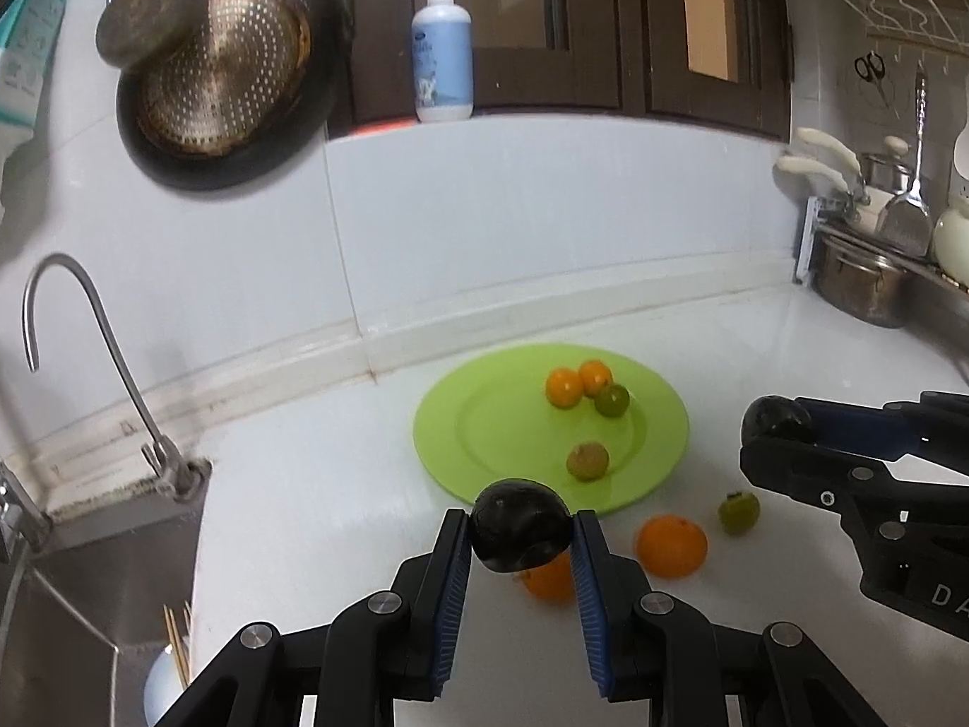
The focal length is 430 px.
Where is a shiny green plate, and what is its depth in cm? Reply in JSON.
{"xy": [487, 424], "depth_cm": 35.5}
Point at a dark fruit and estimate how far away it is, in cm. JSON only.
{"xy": [518, 520], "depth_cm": 10.9}
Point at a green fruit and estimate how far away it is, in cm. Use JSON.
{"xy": [738, 513], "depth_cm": 24.6}
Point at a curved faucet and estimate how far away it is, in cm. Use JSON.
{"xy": [177, 479], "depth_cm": 30.6}
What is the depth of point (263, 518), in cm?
28.3
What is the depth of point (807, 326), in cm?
50.4
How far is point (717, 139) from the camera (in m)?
0.454
